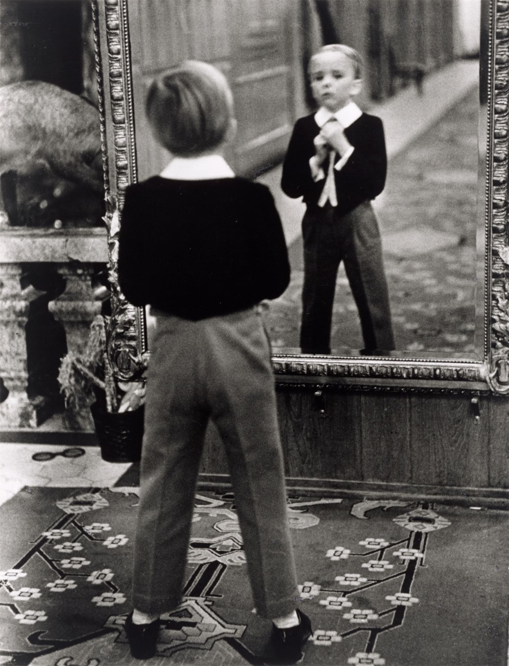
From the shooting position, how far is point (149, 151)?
144 inches

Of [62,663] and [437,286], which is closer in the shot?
[62,663]

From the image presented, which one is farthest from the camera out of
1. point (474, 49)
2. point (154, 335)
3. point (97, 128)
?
point (97, 128)

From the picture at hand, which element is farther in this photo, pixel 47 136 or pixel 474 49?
pixel 47 136

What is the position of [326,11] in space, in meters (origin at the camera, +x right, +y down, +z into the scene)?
(0.25, -1.11, 3.32)

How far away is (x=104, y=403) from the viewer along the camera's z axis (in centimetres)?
424

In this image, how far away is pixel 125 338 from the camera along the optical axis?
154 inches

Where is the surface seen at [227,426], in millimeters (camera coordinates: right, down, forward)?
(-73, 257, 2627)

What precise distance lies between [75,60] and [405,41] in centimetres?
136

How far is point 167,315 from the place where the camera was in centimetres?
259

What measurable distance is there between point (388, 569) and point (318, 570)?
232 mm

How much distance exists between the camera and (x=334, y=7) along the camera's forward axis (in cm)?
332

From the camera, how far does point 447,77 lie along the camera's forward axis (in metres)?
3.30

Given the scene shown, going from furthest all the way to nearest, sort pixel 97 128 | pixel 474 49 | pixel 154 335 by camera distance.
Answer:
pixel 97 128
pixel 474 49
pixel 154 335

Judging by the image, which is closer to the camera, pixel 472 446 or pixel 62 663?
pixel 62 663

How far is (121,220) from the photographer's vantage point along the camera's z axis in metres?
2.70

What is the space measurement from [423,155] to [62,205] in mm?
1563

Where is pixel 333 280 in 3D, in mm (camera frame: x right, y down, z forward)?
(294, -195, 3570)

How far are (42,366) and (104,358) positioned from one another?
1.20 feet

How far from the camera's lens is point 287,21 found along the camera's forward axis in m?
3.36

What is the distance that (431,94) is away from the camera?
332 cm

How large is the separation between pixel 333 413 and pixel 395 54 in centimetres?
137

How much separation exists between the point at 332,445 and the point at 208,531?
625 mm
